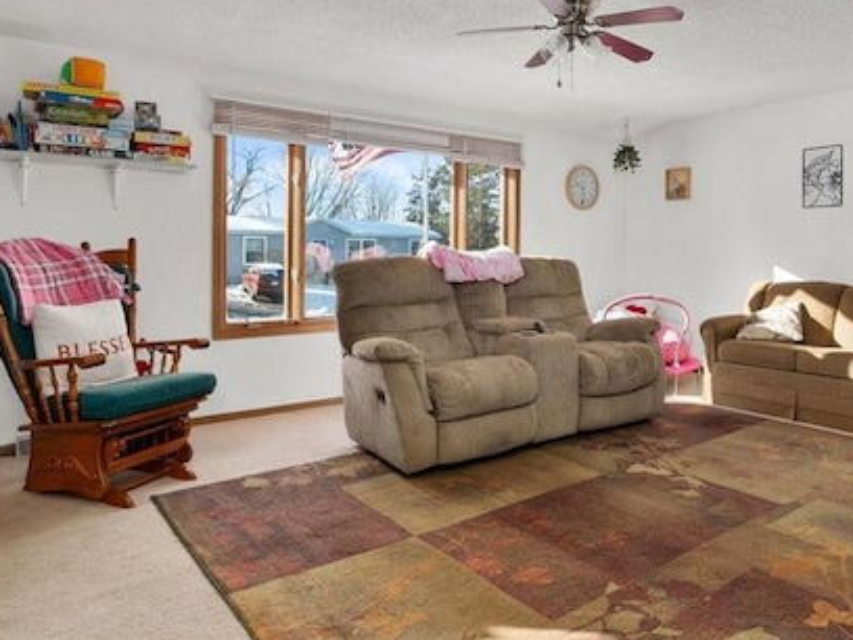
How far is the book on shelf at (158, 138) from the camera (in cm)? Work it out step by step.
Edges: (132, 135), (191, 140)
True size ~ 33.9 cm
Size in pixels = sqrt((191 - 132)**2 + (140 - 135)**2) = 59 px
Focal length ~ 690 px
Distance = focal length * true size / size in pixels = 690 * 33.9 / 59 = 396.5 cm
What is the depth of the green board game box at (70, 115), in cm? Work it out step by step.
Edges: (38, 113), (111, 119)
True size ~ 39.5 cm
Size in pixels = sqrt((111 - 38)**2 + (119 - 113)**2) = 73 px
Distance = focal length * true size / size in pixels = 690 * 39.5 / 73 = 373.4 cm
